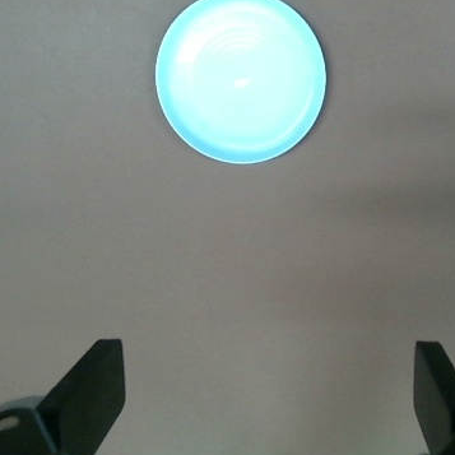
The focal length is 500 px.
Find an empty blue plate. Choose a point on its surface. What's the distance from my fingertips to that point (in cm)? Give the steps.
Where the fingertips would meet: pixel (268, 369), depth ≈ 16.4 cm
Empty blue plate: pixel (241, 75), depth ≈ 55.0 cm
Forward = object depth − fingertip depth = 55.0 − 16.4 = 38.6 cm
Right of the fingertips ≈ -5.4 cm
Down from the fingertips ≈ -18.1 cm
Straight-line distance = √(forward² + right² + down²) = √(38.6² + (-5.4)² + (-18.1)²) = 43.0 cm
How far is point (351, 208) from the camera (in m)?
0.58
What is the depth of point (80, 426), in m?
0.12
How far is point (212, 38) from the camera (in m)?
0.54
